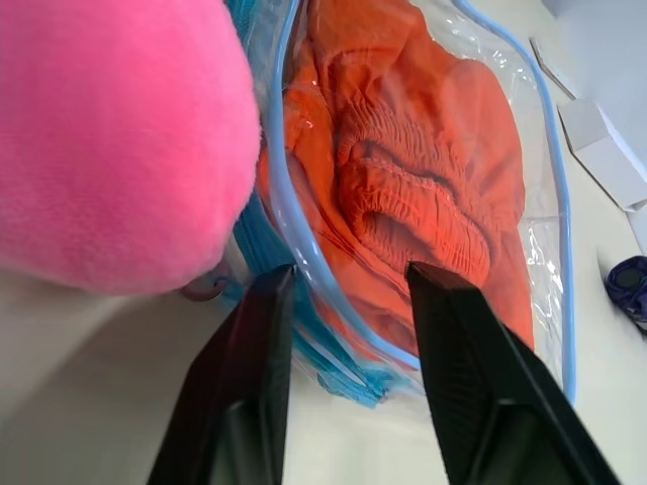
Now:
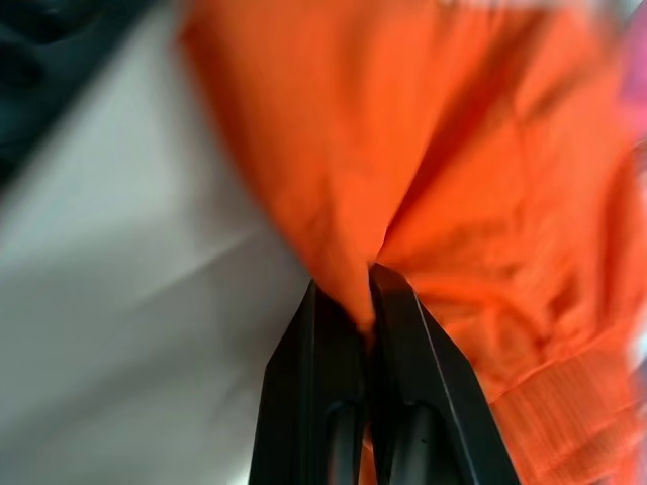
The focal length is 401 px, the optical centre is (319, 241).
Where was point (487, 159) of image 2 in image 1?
out of view
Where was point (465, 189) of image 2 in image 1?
out of view
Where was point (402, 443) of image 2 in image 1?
on the gripper
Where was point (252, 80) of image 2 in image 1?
out of view
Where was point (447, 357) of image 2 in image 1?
on the gripper
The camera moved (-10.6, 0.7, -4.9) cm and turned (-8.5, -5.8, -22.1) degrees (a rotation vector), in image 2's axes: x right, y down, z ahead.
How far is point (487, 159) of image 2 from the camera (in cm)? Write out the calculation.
Same point in image 1: out of view, so can't triangulate
Estimated depth ≈ 10.8 cm
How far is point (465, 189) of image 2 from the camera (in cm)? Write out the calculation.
Same point in image 1: out of view, so can't triangulate
Estimated depth ≈ 10.4 cm
